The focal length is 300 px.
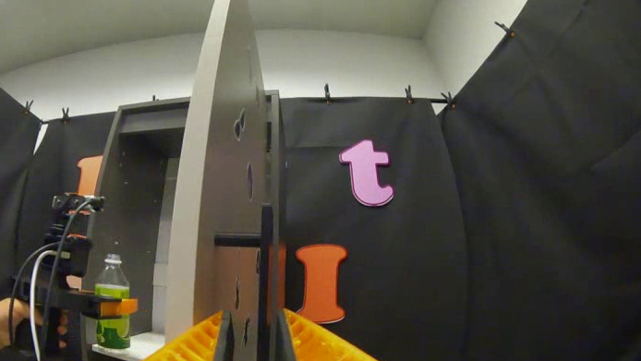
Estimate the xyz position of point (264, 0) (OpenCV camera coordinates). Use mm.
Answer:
(-350, -1627, 1914)

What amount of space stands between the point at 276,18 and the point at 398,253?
2.233 m

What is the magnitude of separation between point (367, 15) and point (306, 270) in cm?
236.8

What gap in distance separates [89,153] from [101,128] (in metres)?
0.143

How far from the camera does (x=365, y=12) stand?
85.19 inches

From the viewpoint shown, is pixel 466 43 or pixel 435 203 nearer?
pixel 435 203

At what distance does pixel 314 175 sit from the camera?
118.1cm

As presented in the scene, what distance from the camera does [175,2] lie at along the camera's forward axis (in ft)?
5.538

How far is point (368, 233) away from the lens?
42.90 inches

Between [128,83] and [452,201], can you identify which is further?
[128,83]

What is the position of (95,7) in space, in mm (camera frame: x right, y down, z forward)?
(-1663, -1605, 1430)

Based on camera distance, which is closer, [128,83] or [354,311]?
[354,311]

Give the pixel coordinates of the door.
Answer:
(216, 142)

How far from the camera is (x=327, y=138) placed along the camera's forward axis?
4.142 feet

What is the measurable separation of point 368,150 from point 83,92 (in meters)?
2.121

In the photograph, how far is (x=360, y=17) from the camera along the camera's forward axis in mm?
2215

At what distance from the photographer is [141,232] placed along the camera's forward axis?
679mm

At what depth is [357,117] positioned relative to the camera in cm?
132.8
